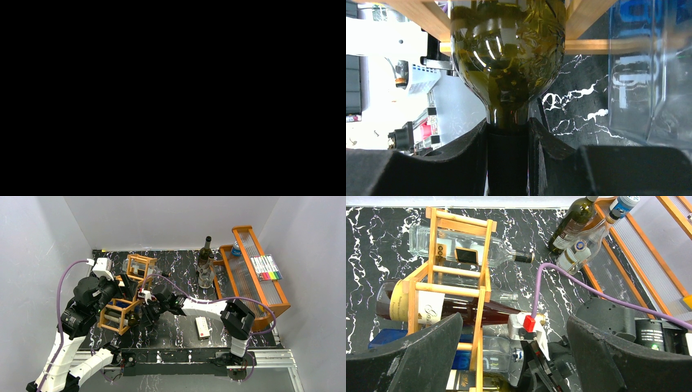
Checking: how far is the cream label @ (430, 307) from my camera right now? About 0.300 m from the camera.
Okay, point (405, 220) versus the rack @ (479, 311): which one's closer to the camera? The rack @ (479, 311) is closer to the camera.
What is the distance between the camera and point (401, 259)? It's roughly 0.510 m from the lens.
Looking at this photo, what's the depth of point (527, 301)? Its depth is about 0.566 m.
How much is the distance from the rack @ (479, 311) to point (527, 301)? They're about 0.292 m apart.
Tell me how far into the scene point (629, 352) sits, measured from the camera. It's 0.070 m away.
What is the depth value of point (533, 247)? The depth is 0.666 m.
So is point (502, 257) further from the camera than 0.17 m, would you say? Reply YES or NO. YES
